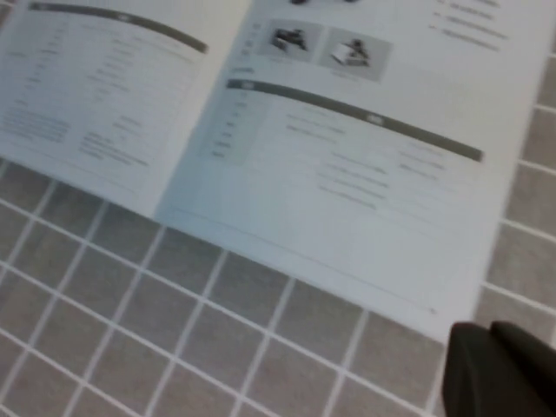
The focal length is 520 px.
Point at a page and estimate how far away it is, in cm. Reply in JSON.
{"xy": [350, 158], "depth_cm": 34.4}
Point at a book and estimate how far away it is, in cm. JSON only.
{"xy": [334, 141], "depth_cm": 34.9}
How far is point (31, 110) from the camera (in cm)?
41.1
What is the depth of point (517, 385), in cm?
8.7
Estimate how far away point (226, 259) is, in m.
0.347
